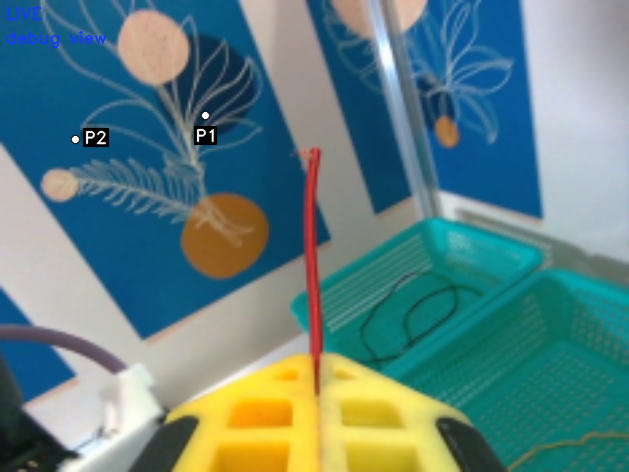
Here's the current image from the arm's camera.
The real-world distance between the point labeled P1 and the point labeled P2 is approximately 0.201 m.
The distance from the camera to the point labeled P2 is 0.586 m.
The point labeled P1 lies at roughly 0.646 m from the camera.
